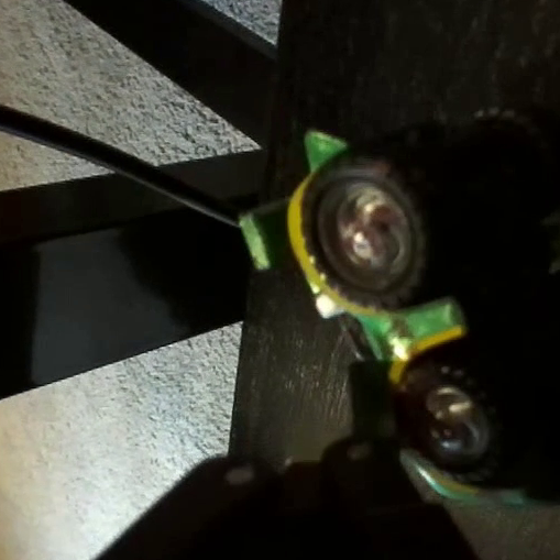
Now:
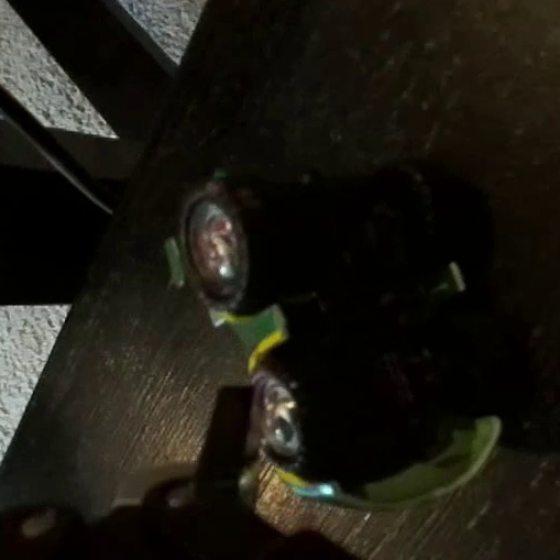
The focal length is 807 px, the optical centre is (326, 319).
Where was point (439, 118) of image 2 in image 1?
[541, 68]
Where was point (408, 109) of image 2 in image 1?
[506, 68]
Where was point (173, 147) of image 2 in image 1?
[289, 168]
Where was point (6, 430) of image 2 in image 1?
[233, 433]
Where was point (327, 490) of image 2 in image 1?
[514, 499]
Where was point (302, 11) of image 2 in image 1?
out of view
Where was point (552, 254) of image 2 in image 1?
out of view
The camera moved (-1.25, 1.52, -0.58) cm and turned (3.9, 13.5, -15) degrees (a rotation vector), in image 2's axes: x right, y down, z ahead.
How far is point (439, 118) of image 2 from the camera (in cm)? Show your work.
Match in image 1: (541, 68)
Lens distortion: small
Corrected for the turn = (541, 68) rotated by (-3.9, -13.5, 15) degrees = (393, 172)
Disparity in y = 172 - 118 = 54 px
Pixels from centre = 172 - 319 = -147 px
Depth = (focal length * move down - pixels from centre * move ahead) / disparity = (807 * 1.52 - (-147) * (-0.58)) / 54 = (1226.64 - 85.26) / 54 = 1141.38 / 54 = 21.1 cm
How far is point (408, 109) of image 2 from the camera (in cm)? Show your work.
Match in image 1: (506, 68)
Lens distortion: small
Corrected for the turn = (506, 68) rotated by (-3.9, -13.5, 15) degrees = (362, 162)
Disparity in y = 162 - 109 = 53 px
Pixels from centre = 162 - 319 = -157 px
Depth = (focal length * move down - pixels from centre * move ahead) / disparity = (807 * 1.52 - (-157) * (-0.58)) / 53 = (1226.64 - 91.06) / 53 = 1135.58 / 53 = 21.4 cm
